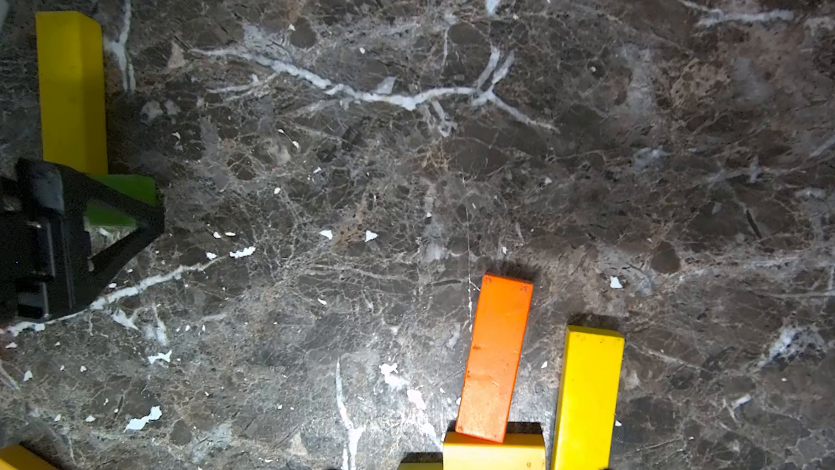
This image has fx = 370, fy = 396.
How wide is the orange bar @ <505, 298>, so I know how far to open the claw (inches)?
Approximately 1.1 in.
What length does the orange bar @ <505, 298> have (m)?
Best guess, 0.088 m.
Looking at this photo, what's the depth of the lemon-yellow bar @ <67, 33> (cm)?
I'd estimate 22.2 cm.
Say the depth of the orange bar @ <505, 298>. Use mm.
I'd say 208 mm.
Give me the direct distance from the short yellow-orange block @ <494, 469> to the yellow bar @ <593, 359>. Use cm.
Around 8.3 cm.
